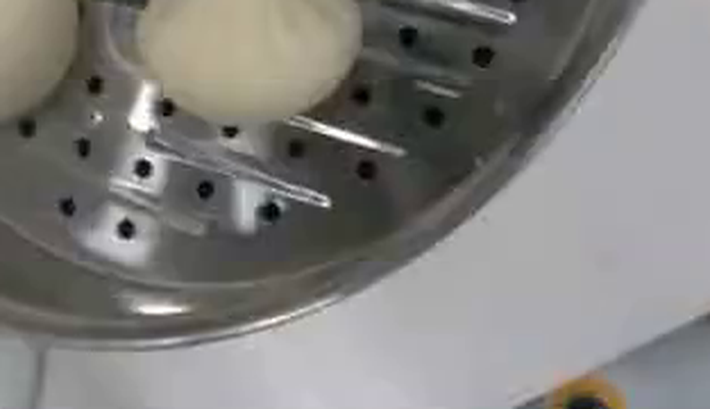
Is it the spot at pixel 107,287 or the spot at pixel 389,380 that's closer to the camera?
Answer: The spot at pixel 107,287
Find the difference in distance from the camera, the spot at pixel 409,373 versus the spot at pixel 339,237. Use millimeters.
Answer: 160 mm
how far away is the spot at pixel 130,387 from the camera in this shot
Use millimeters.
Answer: 432 mm
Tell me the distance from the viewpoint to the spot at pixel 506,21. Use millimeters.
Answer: 236 mm
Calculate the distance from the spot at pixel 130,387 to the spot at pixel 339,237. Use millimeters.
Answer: 245 mm
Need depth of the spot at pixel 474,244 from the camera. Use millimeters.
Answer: 395 mm
